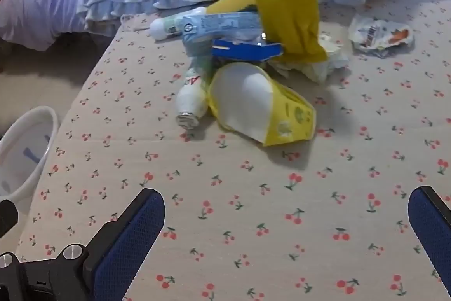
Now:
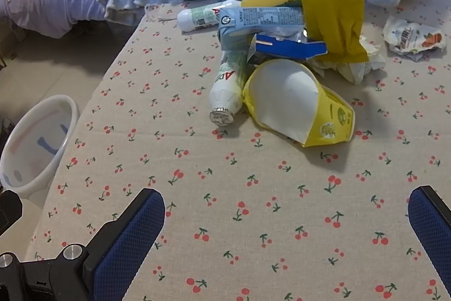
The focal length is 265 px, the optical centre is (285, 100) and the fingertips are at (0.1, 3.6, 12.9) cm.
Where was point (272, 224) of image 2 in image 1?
[235, 222]
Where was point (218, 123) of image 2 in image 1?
[185, 127]
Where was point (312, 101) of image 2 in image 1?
[267, 101]
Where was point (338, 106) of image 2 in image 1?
[295, 105]
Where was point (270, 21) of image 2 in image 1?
[231, 26]
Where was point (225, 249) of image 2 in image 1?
[191, 246]
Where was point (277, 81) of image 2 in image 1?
[235, 83]
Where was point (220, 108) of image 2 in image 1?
[185, 112]
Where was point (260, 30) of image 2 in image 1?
[221, 35]
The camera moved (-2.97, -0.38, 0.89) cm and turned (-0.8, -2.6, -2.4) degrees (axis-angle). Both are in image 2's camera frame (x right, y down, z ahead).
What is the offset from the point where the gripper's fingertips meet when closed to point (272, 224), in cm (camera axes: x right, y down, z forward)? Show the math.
In image 1: (235, 222)
Lens distortion: too large to triangulate
Depth by eye: about 22.1 cm
Right of the camera: about -1.2 cm
Down from the camera: about 11.2 cm
Offset = (right, down, depth) - fingertips = (-1.2, 11.2, 22.1) - (0.1, 3.6, 12.9) = (-1.3, 7.6, 9.2) cm
If I closed now, would that point be between the fingertips? no
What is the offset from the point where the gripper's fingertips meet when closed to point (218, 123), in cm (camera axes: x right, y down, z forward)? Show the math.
In image 1: (185, 127)
Lens distortion: too large to triangulate
Depth by eye: about 29.1 cm
Right of the camera: about -7.6 cm
Down from the camera: about 2.6 cm
Offset = (right, down, depth) - fingertips = (-7.6, 2.6, 29.1) - (0.1, 3.6, 12.9) = (-7.7, -1.0, 16.2) cm
If I closed now, would that point be between the fingertips? no
